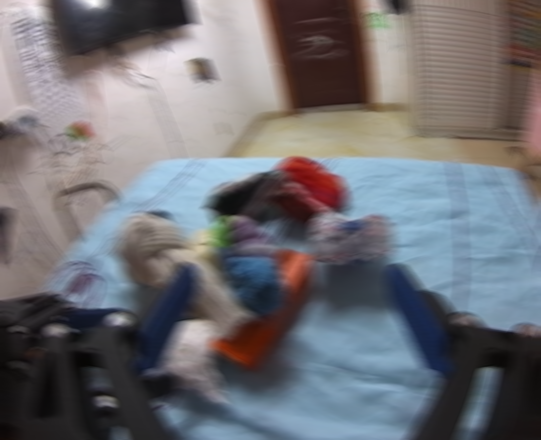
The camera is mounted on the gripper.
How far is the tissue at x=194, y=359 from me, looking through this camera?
5.3 inches.
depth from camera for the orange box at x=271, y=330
6.1 inches.
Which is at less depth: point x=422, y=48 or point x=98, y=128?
Point x=98, y=128.
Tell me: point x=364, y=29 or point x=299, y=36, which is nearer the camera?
Point x=364, y=29.
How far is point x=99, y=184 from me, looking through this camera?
21.9 inches.
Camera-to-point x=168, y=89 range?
50.9 inches.
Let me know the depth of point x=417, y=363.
4.8 inches.
